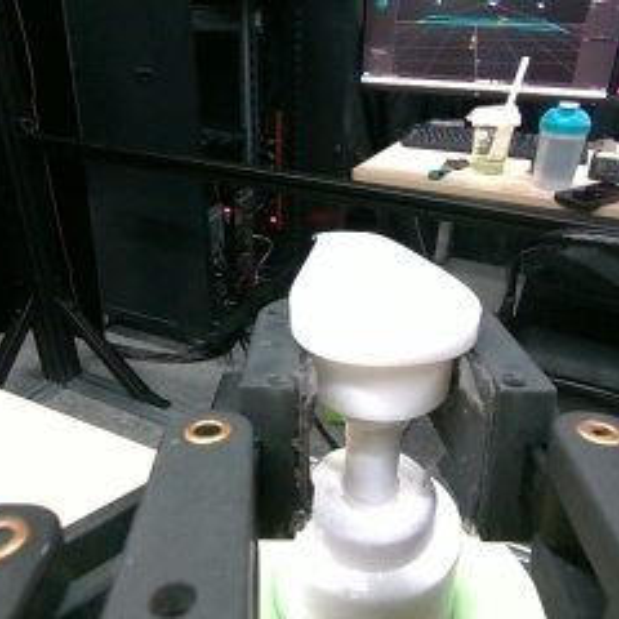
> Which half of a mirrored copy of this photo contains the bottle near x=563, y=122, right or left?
Left
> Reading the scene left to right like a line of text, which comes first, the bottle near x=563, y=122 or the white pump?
The white pump
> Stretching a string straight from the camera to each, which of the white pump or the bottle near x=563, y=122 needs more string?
The bottle
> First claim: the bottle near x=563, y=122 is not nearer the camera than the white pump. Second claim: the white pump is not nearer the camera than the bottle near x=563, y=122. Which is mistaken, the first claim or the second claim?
The second claim
